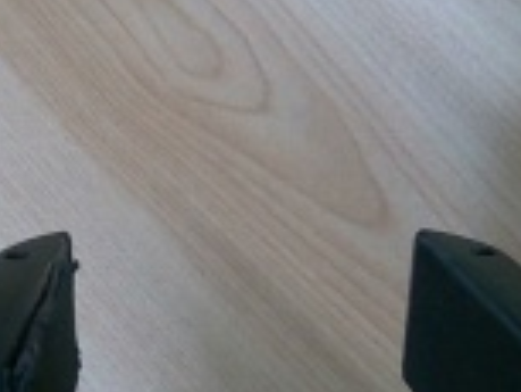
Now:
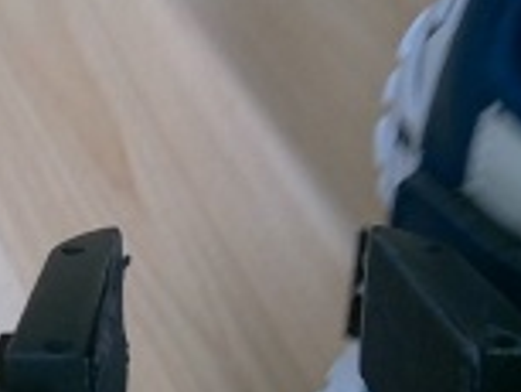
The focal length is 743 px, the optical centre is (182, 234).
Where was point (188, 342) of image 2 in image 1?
out of view
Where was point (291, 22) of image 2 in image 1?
out of view
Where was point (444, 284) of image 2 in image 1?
on the gripper
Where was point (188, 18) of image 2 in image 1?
out of view
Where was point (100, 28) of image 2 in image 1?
out of view
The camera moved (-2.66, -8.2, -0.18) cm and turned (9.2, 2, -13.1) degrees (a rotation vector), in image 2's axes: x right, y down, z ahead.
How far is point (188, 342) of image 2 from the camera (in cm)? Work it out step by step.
Match in image 1: out of view, so can't triangulate
Estimated depth ≈ 19.6 cm
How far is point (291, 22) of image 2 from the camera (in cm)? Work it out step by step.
Match in image 1: out of view, so can't triangulate
Estimated depth ≈ 22.7 cm
